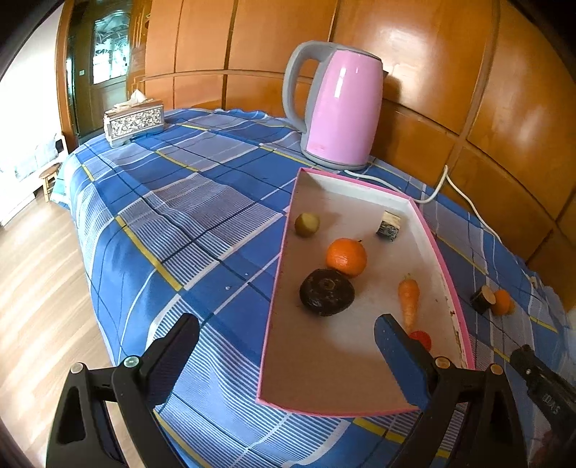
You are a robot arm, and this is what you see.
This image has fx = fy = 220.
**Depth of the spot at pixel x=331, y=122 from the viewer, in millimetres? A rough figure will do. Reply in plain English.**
Looking through the camera, the spot at pixel x=331, y=122 is about 333 millimeters away.

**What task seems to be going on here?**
The robot seems to be sorting or moving food items into or out of the tray.

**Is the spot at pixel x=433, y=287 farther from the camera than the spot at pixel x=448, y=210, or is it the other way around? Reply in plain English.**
Depth comparison of the spot at pixel x=433, y=287 and the spot at pixel x=448, y=210: the farther is the spot at pixel x=448, y=210.

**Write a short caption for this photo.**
Two black gripper hands reach toward a pink-rimmed tray of fruit and vegetables on a table with a blue plaid cloth.

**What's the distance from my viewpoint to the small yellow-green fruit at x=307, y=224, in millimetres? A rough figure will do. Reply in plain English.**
The estimated depth of the small yellow-green fruit at x=307, y=224 from the camera is 231 millimeters.

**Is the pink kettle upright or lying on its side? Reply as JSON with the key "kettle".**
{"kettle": "upright"}

